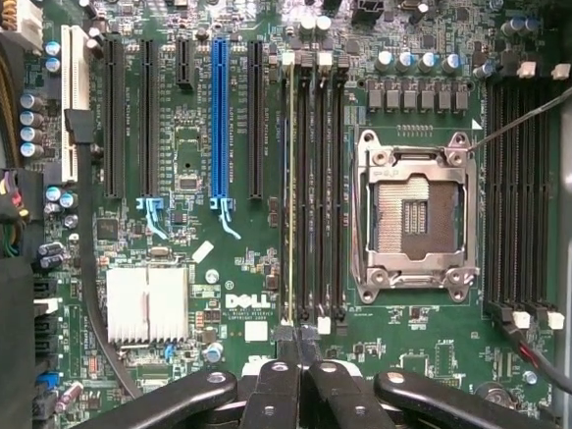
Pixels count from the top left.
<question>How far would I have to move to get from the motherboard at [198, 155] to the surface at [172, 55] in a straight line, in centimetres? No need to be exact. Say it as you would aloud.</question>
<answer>six centimetres</answer>
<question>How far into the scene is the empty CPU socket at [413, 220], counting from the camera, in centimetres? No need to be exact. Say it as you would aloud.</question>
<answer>twenty-three centimetres</answer>
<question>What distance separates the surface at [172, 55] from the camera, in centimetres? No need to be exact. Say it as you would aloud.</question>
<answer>twenty-three centimetres</answer>
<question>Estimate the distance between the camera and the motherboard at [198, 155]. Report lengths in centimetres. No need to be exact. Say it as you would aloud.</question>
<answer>twenty-three centimetres</answer>
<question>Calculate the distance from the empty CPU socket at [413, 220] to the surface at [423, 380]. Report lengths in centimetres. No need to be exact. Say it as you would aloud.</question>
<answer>fourteen centimetres</answer>
